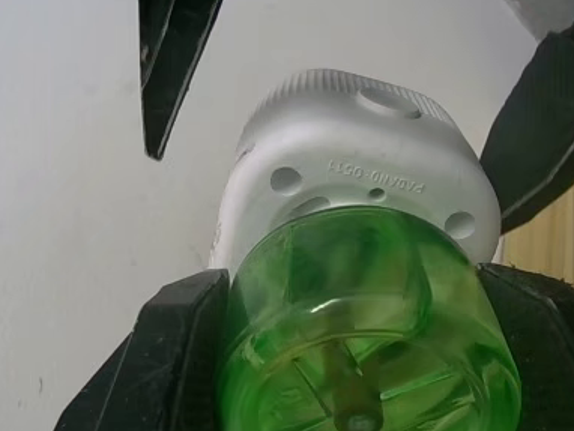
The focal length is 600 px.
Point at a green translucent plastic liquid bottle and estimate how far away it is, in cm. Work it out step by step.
Pixel: (368, 385)
Opposite edges: (224, 359), (511, 359)
Size in pixels = 511 - 224 = 287 px
Actual size ≈ 3.7 cm
Depth = focal length × actual size / size in pixels = 600 × 3.7 / 287 = 7.7 cm
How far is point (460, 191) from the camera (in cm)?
9.5
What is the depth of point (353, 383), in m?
0.08
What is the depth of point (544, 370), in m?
0.07
